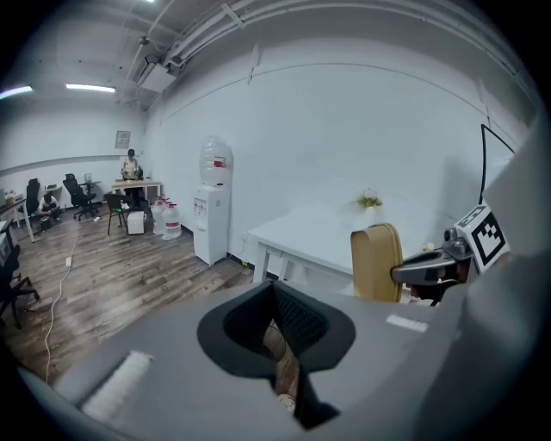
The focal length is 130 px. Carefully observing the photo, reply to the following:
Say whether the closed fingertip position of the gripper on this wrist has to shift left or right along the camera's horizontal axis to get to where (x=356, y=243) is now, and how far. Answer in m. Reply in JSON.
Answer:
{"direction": "right", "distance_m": 0.160}

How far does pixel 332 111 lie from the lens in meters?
0.783

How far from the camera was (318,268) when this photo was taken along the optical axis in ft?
1.558

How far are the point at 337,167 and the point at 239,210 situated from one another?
1.003m

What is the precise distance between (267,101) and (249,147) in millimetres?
493

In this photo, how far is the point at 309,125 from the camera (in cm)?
88.6

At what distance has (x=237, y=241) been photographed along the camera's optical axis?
4.738ft

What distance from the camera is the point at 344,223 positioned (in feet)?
3.024

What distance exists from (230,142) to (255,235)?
119.4 cm

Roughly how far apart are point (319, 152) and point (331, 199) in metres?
0.371

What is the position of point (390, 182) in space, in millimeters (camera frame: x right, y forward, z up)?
(829, 724, 266)

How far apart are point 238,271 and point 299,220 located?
0.939m

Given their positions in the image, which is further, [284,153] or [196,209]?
[196,209]

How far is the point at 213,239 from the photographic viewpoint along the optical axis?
1.303 metres

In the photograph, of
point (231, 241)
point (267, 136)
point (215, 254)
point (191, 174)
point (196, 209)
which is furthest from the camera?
point (191, 174)

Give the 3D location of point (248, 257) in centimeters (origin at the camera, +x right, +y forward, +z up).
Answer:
(-29.1, 141.8, -42.7)

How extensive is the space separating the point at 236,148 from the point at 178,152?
1.332 metres

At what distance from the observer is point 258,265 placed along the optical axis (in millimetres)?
607

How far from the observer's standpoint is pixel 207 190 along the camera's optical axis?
1121 millimetres

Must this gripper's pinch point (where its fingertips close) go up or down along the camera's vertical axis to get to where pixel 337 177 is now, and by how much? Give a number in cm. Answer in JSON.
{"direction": "up", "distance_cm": 37.0}

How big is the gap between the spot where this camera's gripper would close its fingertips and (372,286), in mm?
188

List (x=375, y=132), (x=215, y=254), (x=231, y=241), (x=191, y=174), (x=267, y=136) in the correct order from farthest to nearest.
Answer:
(x=191, y=174)
(x=231, y=241)
(x=215, y=254)
(x=267, y=136)
(x=375, y=132)

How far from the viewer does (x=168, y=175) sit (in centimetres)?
197.6

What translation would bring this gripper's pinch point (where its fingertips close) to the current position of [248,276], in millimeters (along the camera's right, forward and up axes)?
(-284, 1201, -565)

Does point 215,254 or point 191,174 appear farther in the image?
point 191,174

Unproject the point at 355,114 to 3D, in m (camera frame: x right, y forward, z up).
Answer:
(0.607, 0.719, 0.791)

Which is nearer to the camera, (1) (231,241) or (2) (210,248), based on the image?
(2) (210,248)
